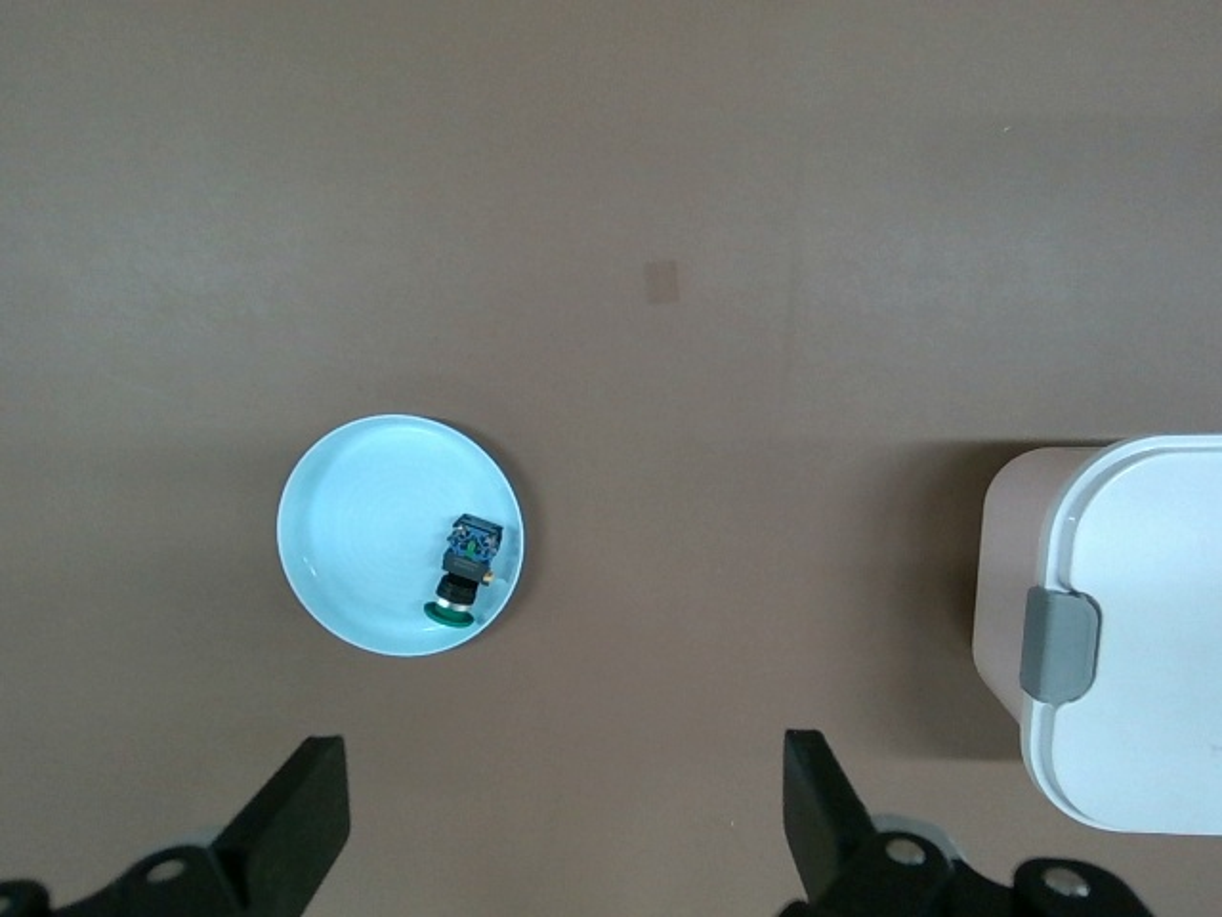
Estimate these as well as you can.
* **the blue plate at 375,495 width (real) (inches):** 7.2
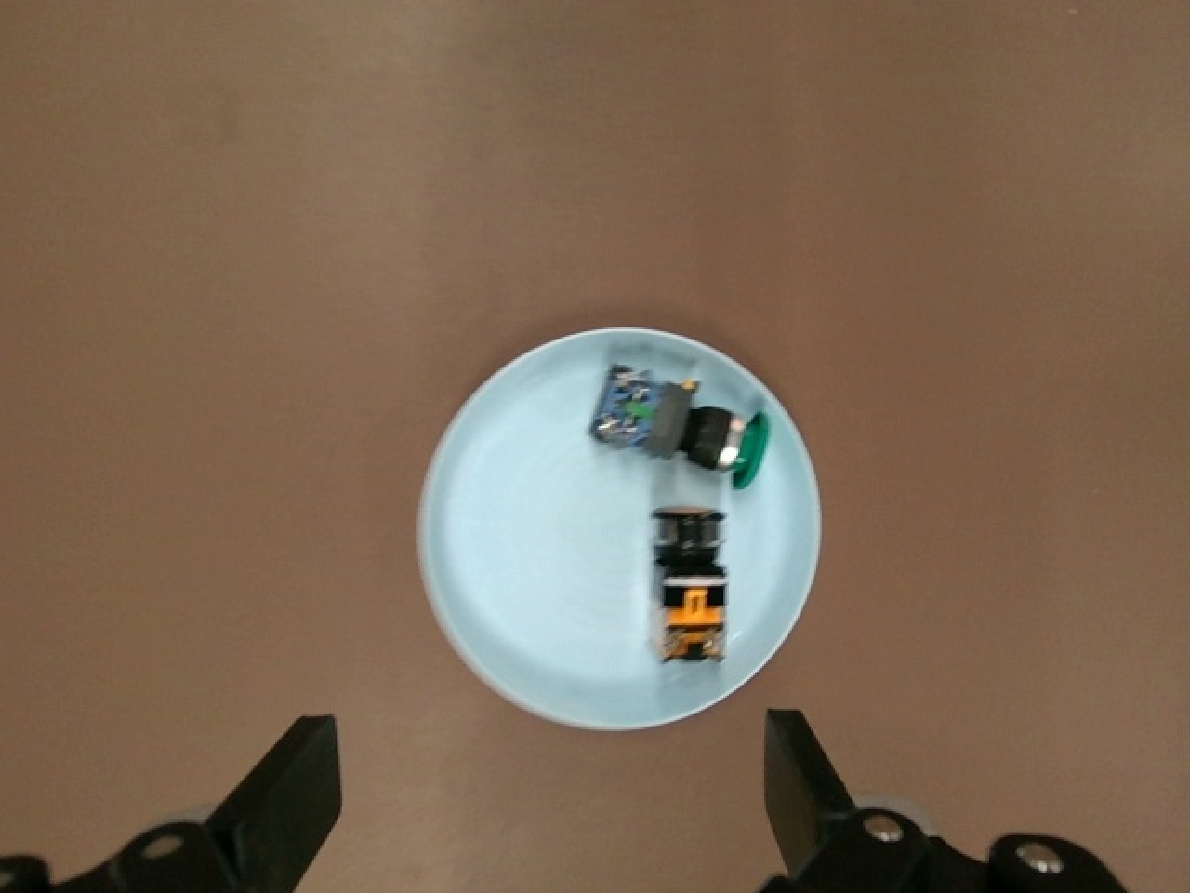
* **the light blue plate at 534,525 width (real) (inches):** 7.2
